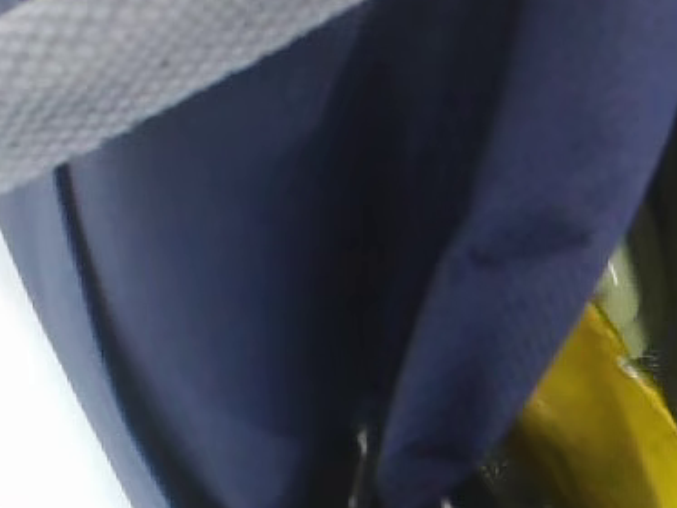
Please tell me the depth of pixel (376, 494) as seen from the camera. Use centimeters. It's 10.0cm away.
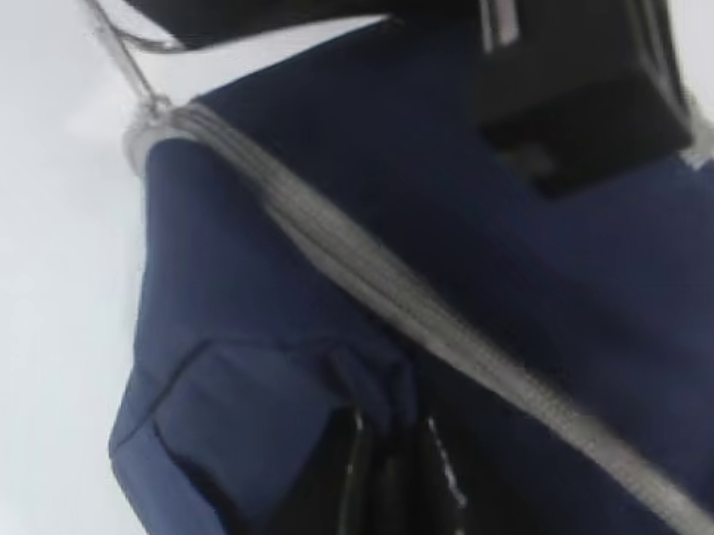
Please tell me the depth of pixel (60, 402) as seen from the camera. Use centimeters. It's 34.3cm away.
